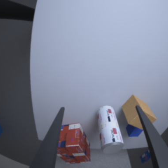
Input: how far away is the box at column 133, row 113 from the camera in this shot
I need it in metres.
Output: around 0.247 m
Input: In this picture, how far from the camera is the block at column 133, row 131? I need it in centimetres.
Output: around 30.5 cm
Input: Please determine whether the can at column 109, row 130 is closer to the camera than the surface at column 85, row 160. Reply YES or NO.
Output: YES
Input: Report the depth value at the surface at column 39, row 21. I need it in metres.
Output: around 0.201 m
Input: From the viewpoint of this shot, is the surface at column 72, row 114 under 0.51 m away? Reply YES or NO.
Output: YES
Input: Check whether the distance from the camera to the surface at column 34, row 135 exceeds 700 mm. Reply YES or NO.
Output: YES
